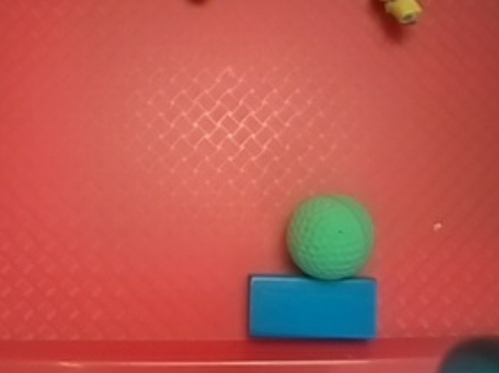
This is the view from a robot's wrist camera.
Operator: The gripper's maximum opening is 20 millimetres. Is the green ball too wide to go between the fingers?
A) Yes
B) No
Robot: A) Yes
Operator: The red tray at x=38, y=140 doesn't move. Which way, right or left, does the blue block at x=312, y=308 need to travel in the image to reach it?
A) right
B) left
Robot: B) left
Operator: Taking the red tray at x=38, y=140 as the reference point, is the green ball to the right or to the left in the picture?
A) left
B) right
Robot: B) right
